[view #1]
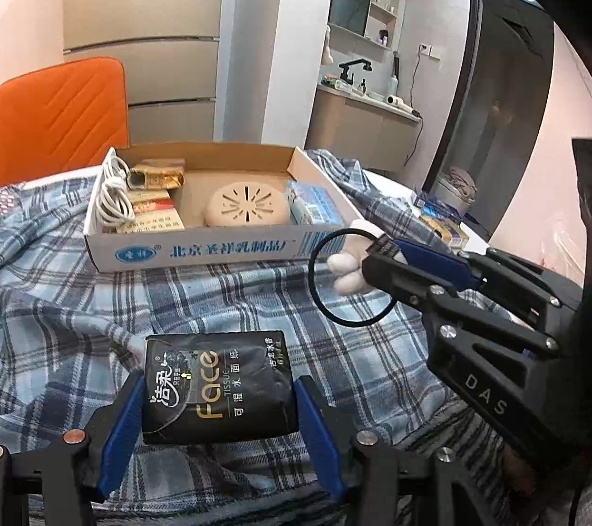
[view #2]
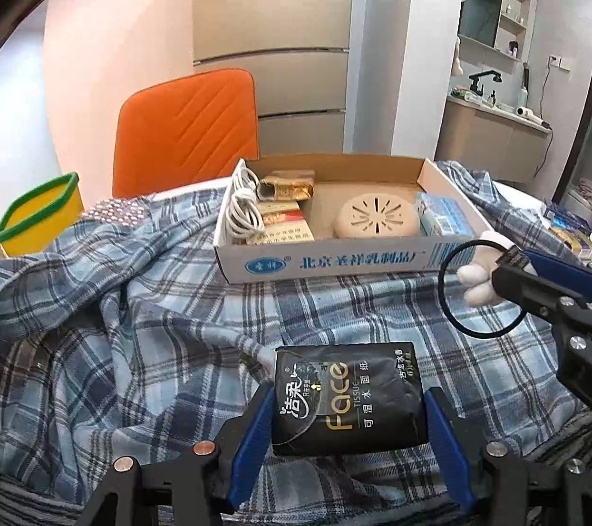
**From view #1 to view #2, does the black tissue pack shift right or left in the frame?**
right

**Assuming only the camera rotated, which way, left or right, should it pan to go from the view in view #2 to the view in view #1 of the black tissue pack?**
right

